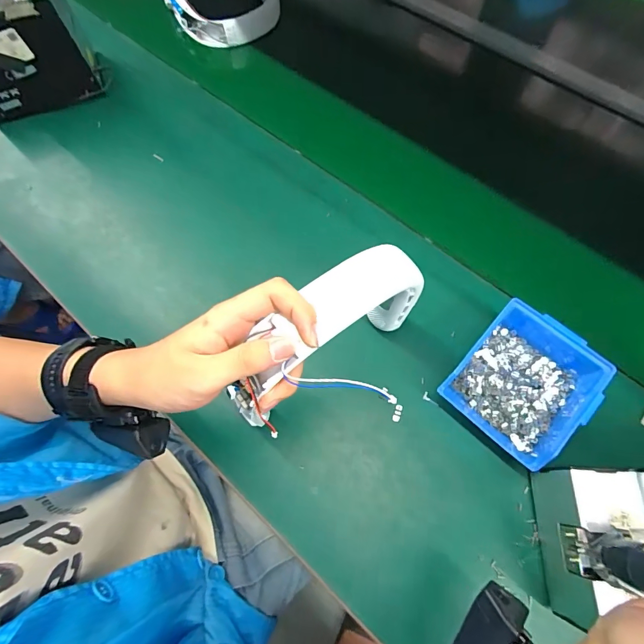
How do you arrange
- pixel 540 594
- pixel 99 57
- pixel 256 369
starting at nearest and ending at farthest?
1. pixel 256 369
2. pixel 540 594
3. pixel 99 57

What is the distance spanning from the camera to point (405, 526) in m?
0.388

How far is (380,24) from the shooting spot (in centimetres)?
141.8

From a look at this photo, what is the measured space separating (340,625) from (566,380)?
0.961 m

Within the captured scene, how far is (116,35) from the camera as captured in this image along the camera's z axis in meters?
0.705

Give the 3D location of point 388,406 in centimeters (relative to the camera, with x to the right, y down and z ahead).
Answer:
(7.6, 9.7, 43.9)

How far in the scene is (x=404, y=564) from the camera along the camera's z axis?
0.378 meters

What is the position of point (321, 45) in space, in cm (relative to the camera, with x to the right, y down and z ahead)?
(-0.3, -117.2, 162.0)

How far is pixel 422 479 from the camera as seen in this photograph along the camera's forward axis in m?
0.406

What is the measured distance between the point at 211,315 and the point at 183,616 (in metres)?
0.330

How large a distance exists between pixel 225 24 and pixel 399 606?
2.931 feet

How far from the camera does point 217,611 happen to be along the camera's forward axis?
0.458 m

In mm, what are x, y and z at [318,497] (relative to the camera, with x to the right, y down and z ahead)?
(-3, 184, 400)

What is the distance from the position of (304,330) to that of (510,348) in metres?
0.311

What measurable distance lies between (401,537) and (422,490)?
50 mm

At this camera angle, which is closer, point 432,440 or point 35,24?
point 432,440

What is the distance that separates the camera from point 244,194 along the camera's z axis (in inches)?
23.01

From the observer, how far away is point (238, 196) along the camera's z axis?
1.918ft

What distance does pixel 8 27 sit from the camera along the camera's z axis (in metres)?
0.529

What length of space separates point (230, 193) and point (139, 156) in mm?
161

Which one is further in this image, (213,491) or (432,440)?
(213,491)

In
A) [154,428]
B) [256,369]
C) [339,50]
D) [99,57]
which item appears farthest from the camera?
[339,50]
